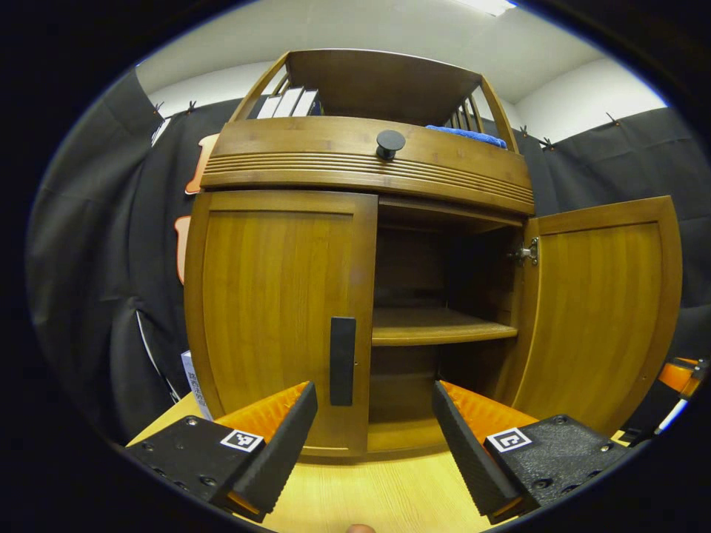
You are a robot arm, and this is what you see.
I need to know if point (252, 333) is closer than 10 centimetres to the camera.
No
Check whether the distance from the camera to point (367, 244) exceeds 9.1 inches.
Yes
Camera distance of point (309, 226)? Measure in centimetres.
30.4
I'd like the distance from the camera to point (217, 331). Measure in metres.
0.285
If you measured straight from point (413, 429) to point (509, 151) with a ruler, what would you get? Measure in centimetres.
68.1
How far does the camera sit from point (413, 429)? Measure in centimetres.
39.3
